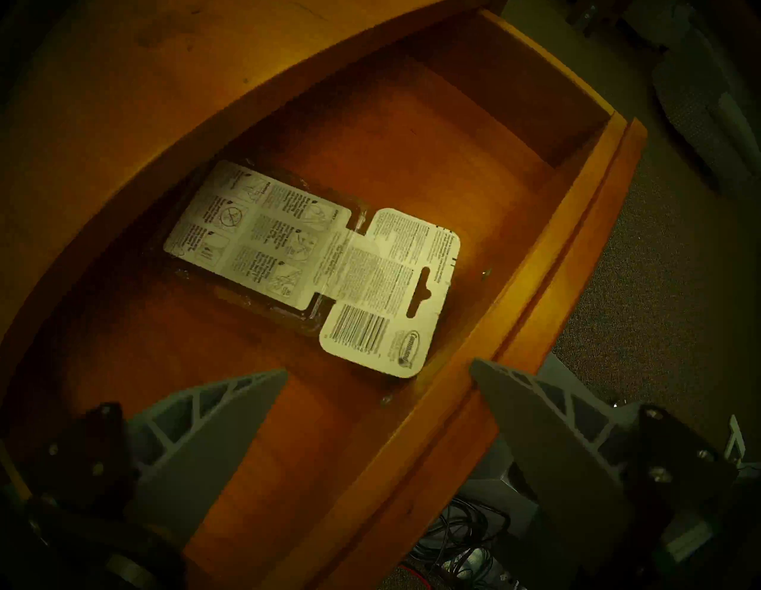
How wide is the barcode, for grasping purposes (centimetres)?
2.7

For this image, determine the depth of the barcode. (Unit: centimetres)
15.8

